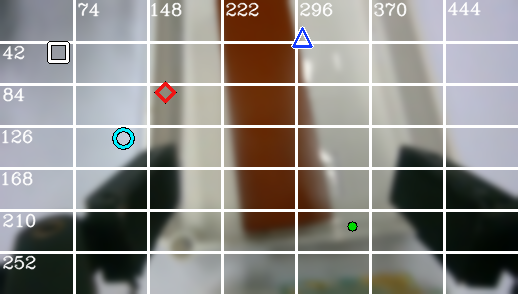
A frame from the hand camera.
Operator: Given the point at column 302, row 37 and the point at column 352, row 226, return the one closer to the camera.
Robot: point at column 352, row 226
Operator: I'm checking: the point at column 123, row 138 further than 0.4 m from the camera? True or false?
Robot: False
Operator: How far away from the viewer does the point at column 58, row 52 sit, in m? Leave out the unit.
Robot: 0.211
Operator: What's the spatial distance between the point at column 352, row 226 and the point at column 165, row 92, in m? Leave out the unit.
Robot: 0.169
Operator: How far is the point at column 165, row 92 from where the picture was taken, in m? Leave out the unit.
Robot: 0.194
